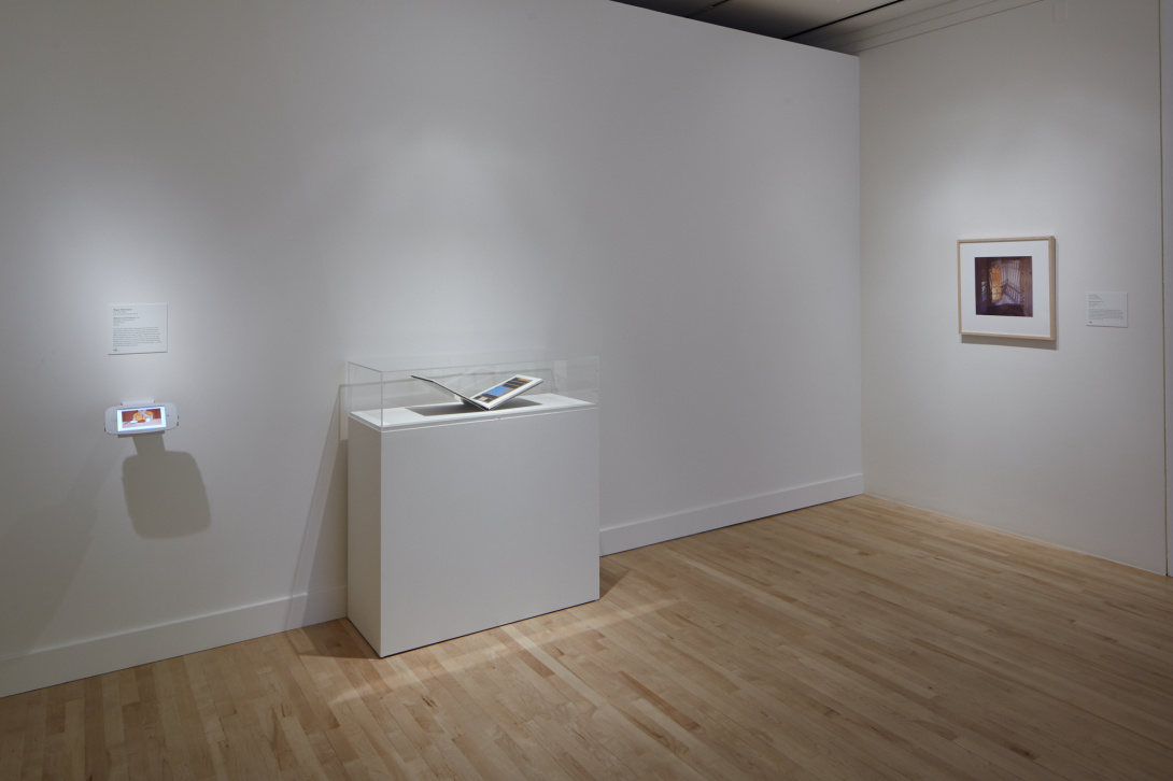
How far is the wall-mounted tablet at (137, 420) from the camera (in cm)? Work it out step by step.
Opposite edges: (104, 421), (177, 415)
Physical size: about 28.2 cm
Size in the image = sqrt((177 - 104)^2 + (421 - 415)^2) = 73 px
Focal length: about 790 px
Depth = focal length * physical size / size in the image = 790 * 28.2 / 73 = 305.2 cm
